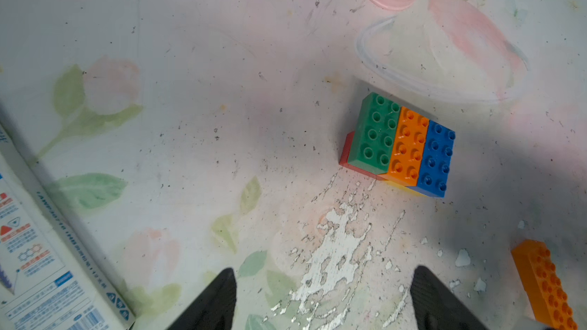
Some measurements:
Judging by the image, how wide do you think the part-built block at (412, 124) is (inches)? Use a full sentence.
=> For the part-built block at (412, 124), the width is 1.2in.
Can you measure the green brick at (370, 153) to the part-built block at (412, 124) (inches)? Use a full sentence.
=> Going straight from the green brick at (370, 153) to the part-built block at (412, 124) covers 2.2in.
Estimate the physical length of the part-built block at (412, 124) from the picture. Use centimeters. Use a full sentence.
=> The estimated length of the part-built block at (412, 124) is 6.6cm.
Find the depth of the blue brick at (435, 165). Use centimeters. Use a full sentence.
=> The blue brick at (435, 165) sits 22.2cm from the camera.
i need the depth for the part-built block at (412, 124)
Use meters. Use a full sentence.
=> Seen from the camera, the part-built block at (412, 124) lies at a depth of 0.226m.
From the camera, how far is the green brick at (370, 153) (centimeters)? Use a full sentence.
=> The range from the camera to the green brick at (370, 153) is 20.4cm.
